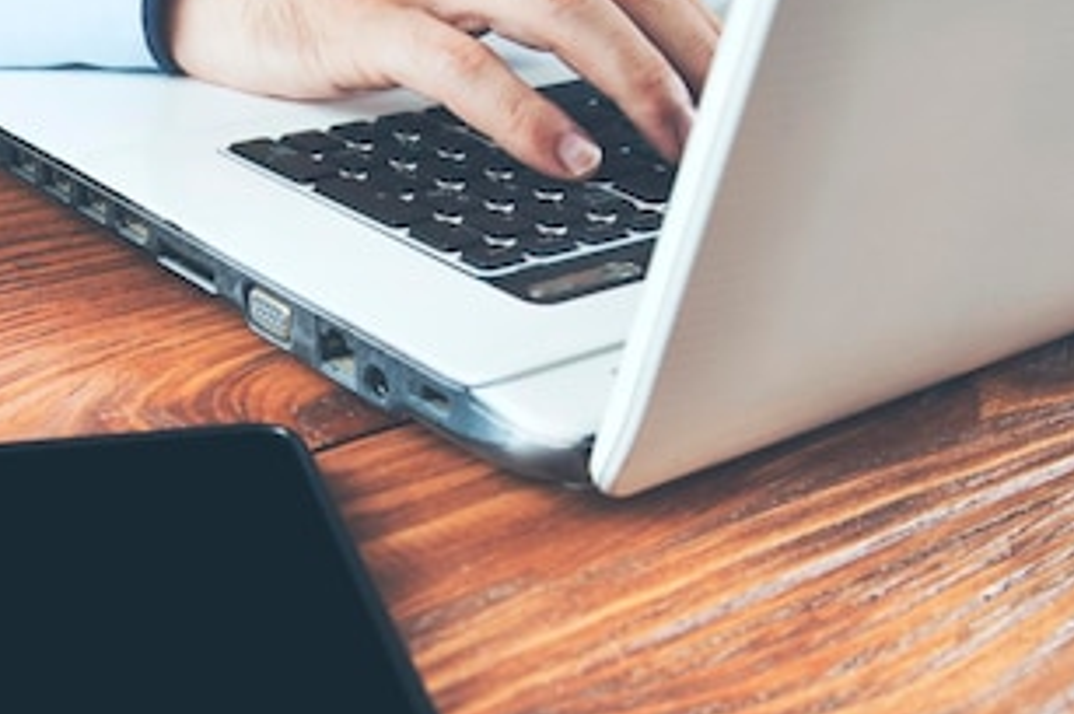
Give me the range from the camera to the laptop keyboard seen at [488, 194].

Roughly 59.8 cm.

